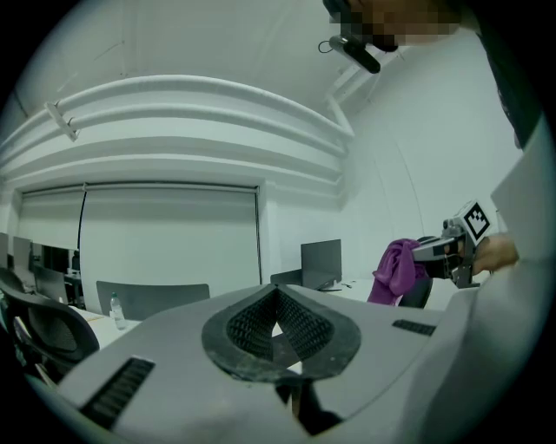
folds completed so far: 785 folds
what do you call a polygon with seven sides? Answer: a heptagon
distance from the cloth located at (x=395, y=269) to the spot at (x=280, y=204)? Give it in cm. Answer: 101.9 cm
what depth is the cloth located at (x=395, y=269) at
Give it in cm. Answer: 20.1 cm
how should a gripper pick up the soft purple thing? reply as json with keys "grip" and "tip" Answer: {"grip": "pinch a fold of the fabric between the fingers", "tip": "lift slowly so it doesn't slip or snag"}
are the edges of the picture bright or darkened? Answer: darkened, nearly black in the corners
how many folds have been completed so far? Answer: 785 folds
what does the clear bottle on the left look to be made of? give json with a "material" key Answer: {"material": "clear plastic"}
